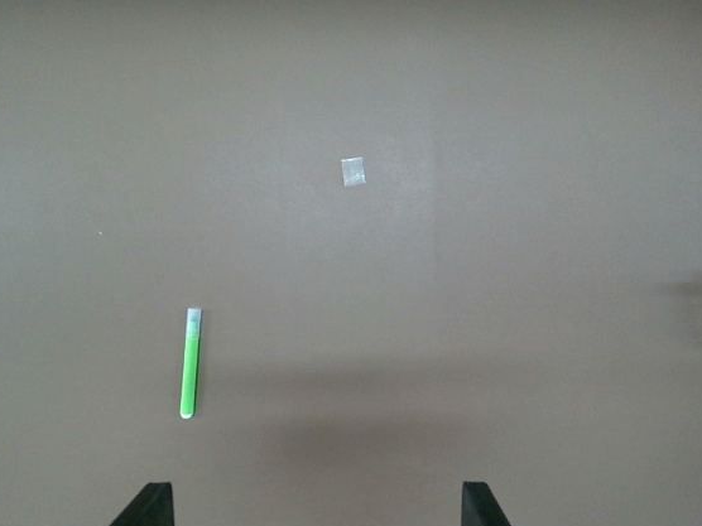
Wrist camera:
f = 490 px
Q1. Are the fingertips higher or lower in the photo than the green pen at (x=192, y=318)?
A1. lower

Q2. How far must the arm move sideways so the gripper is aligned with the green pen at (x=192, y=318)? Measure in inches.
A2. 6.9 inches to the left

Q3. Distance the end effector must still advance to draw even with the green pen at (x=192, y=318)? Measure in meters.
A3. 0.414 meters

